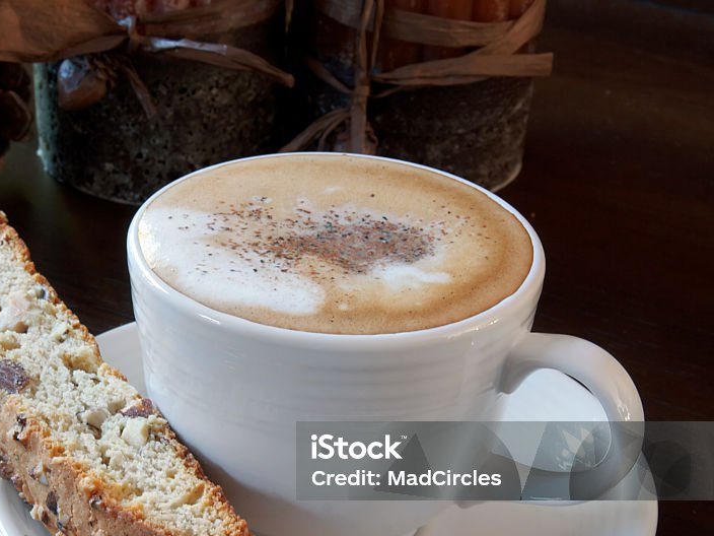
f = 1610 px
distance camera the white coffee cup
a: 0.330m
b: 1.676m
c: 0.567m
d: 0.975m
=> a: 0.330m
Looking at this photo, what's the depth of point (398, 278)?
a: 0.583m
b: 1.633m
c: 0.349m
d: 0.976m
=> c: 0.349m
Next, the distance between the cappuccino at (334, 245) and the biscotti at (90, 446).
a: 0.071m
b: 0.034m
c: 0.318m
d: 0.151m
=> a: 0.071m
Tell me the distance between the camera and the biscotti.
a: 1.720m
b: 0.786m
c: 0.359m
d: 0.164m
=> c: 0.359m
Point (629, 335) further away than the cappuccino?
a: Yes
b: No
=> a: Yes
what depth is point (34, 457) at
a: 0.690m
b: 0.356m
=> b: 0.356m
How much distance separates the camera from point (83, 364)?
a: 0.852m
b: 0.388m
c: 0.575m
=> b: 0.388m
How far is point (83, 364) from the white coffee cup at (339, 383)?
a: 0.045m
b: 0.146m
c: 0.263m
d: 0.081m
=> d: 0.081m
